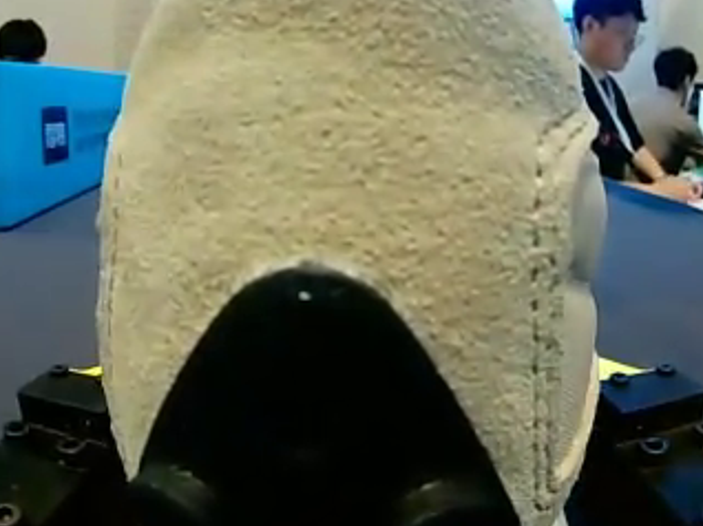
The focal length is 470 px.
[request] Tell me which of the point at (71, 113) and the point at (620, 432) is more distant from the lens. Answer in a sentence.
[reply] Of the point at (71, 113) and the point at (620, 432), the one sitting further away is the point at (71, 113).
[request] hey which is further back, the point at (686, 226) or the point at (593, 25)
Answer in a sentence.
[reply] Comparing the point at (686, 226) with the point at (593, 25), the object at greater depth is the point at (593, 25).
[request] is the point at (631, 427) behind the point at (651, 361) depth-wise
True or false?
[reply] False
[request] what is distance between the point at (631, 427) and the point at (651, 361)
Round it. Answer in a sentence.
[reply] Measured in 3D, the distance from the point at (631, 427) to the point at (651, 361) is 4 in.
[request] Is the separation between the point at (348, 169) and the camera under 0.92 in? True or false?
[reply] False
